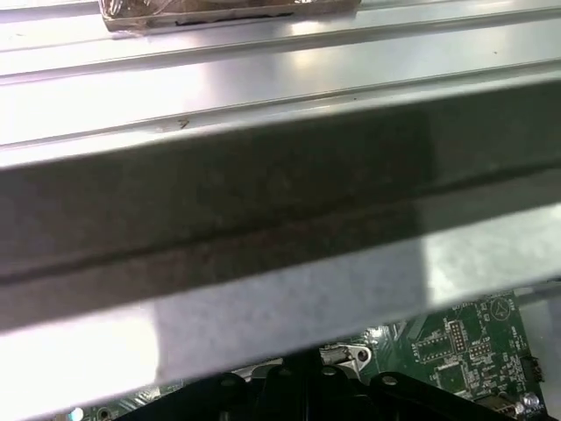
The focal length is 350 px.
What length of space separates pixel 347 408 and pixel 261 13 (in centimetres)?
22.0

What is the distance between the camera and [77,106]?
0.199m

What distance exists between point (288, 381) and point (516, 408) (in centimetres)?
14.8

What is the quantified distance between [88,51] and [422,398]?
0.237m

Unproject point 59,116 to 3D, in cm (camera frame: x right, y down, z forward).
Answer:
(-12.6, -5.7, 19.6)

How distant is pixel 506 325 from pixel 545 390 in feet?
0.142

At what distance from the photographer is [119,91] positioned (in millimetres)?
203

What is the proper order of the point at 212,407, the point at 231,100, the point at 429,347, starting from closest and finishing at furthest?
the point at 212,407, the point at 429,347, the point at 231,100

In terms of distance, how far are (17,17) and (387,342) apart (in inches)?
10.94

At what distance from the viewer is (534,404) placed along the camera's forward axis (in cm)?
18.9

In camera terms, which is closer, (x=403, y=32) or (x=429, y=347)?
(x=429, y=347)

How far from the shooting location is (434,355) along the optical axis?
0.186 m

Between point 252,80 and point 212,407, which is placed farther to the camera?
point 252,80

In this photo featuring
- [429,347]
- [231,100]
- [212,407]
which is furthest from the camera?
[231,100]

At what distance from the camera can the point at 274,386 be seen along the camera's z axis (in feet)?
0.331

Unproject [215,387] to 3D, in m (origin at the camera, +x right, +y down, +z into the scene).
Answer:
(-0.019, 0.051, 0.104)

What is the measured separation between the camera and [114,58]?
0.668ft

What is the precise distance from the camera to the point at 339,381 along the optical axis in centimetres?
10.6

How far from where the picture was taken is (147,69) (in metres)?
0.206

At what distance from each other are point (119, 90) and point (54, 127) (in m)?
0.042

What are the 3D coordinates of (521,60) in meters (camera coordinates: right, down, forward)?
(0.173, -0.111, 0.244)

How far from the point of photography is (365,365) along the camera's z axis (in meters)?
0.179

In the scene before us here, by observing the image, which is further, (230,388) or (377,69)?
(377,69)
